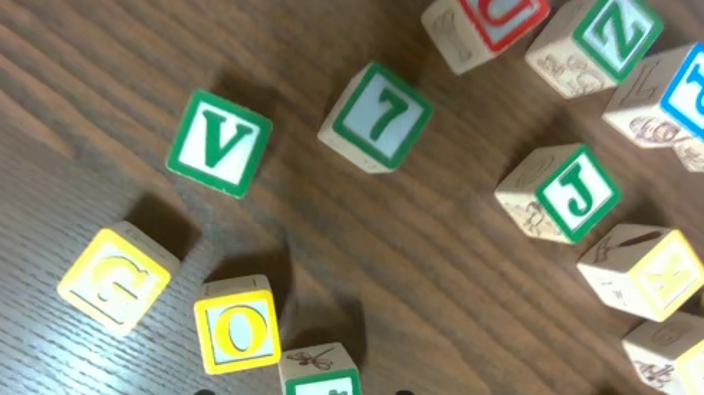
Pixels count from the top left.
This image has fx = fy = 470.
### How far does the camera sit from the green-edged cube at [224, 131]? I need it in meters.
About 0.165 m.

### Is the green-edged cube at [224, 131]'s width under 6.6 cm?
yes

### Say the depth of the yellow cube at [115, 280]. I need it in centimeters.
16.8 cm, roughly.

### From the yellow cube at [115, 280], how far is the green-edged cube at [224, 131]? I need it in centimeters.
Around 6.6 cm, point to point.

